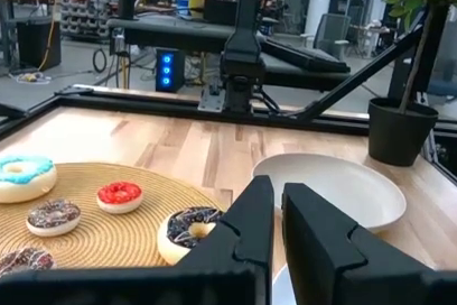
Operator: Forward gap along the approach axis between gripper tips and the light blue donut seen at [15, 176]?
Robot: 28.3 centimeters
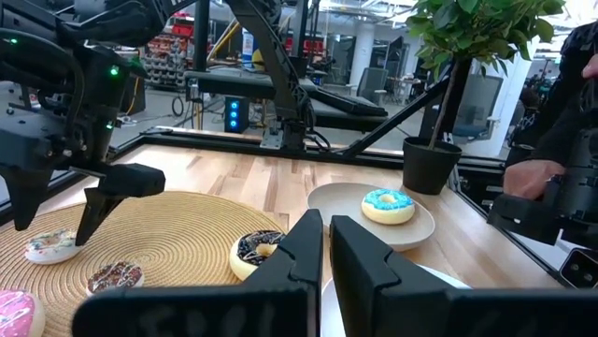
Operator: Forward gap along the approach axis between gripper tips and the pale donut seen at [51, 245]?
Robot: 18.9 centimeters
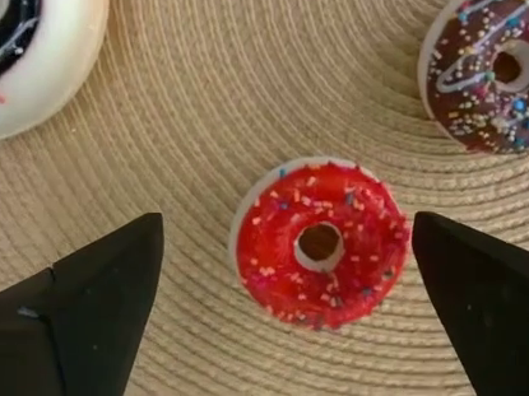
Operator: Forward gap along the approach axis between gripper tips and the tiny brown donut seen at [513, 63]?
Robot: 2.6 centimeters
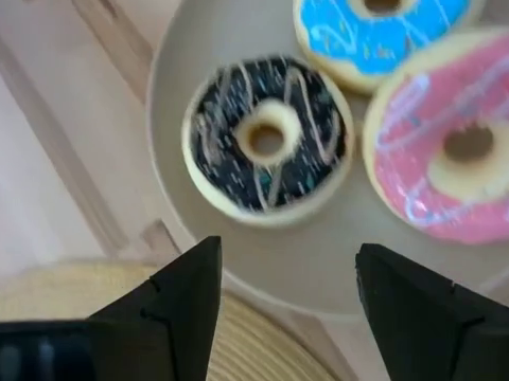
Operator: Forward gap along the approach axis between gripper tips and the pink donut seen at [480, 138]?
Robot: 3.4 centimeters
